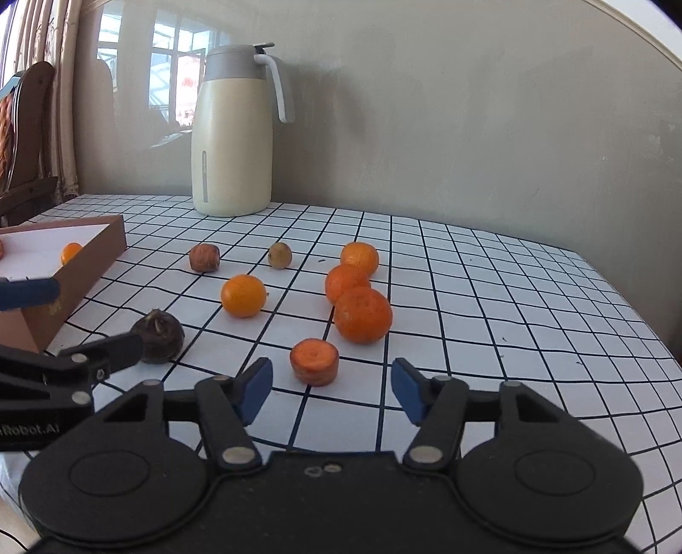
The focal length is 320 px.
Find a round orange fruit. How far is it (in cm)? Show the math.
Position in the image: (344, 278)
Opposite edges: (325, 290), (363, 271)
Apparent size = sqrt((363 - 325)^2 + (290 - 271)^2) = 42 px
Physical size ≈ 3.5 cm
Depth = focal length * physical size / apparent size = 320 * 3.5 / 42 = 26.7 cm
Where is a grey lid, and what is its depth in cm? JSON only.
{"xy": [233, 60], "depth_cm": 35.1}
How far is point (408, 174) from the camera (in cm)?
51.5
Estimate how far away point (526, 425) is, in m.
0.060
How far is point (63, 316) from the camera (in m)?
0.211
